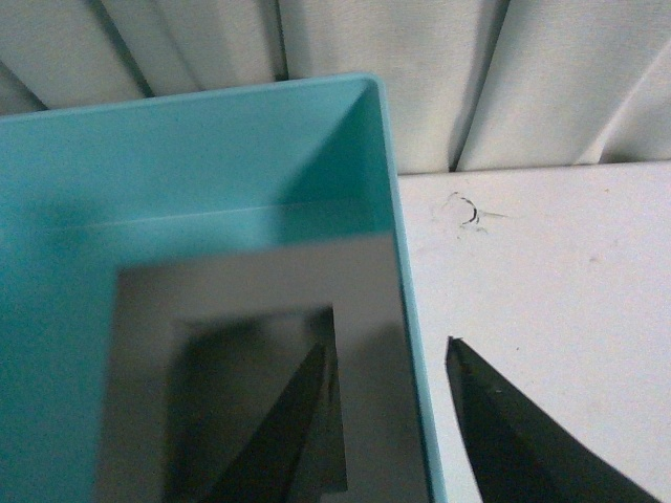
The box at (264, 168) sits 19.9 cm from the gripper's fingertips.
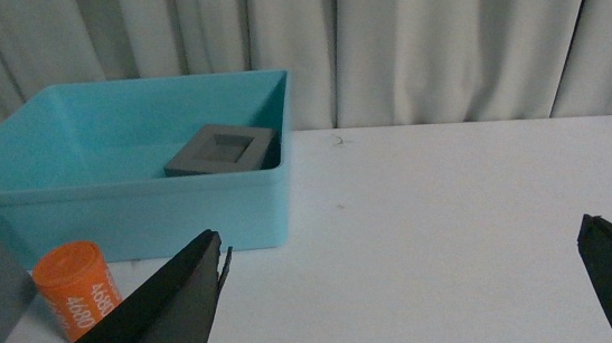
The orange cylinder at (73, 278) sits 31.5 cm from the gripper's fingertips.
